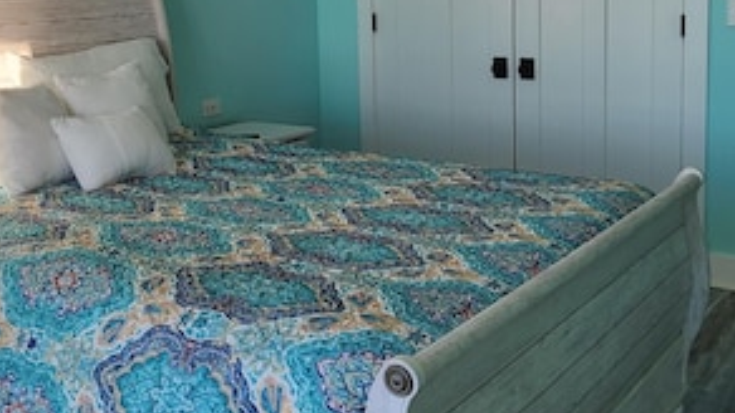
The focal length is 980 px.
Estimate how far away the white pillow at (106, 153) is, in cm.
314.8
